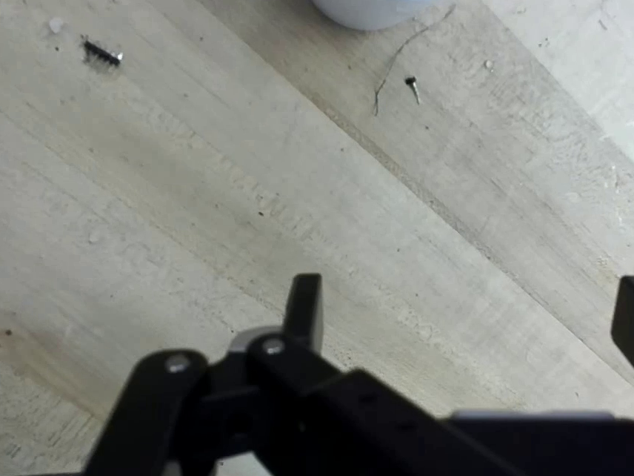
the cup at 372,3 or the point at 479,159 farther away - The point at 479,159
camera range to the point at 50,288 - 26.4 cm
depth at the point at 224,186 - 26.4 cm
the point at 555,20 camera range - 26.6 cm
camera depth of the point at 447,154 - 27.3 cm
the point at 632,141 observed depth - 28.2 cm
